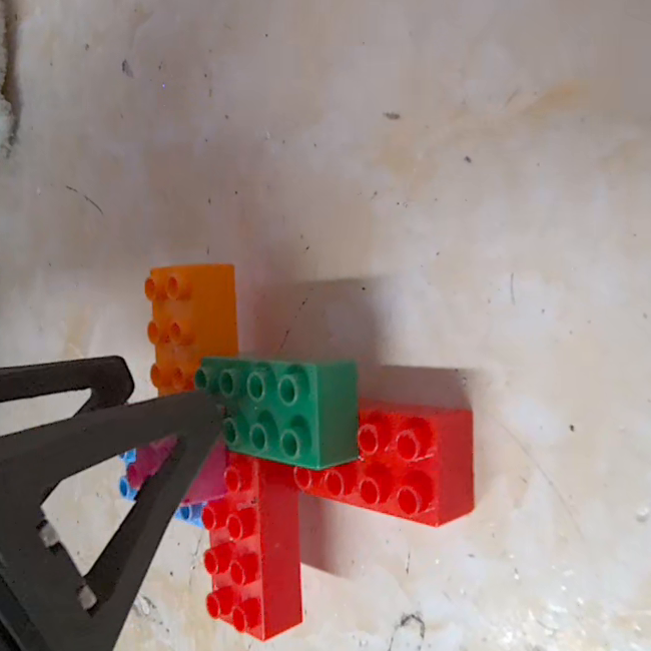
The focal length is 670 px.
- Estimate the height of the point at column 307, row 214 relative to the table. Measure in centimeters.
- Relative to the table, the height of the point at column 307, row 214 is 0.0 cm.
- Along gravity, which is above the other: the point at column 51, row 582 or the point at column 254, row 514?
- Of the point at column 51, row 582 and the point at column 254, row 514, the point at column 51, row 582 is higher.
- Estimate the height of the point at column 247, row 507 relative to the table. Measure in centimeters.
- Measured up from the table, the point at column 247, row 507 is at 3.8 cm.
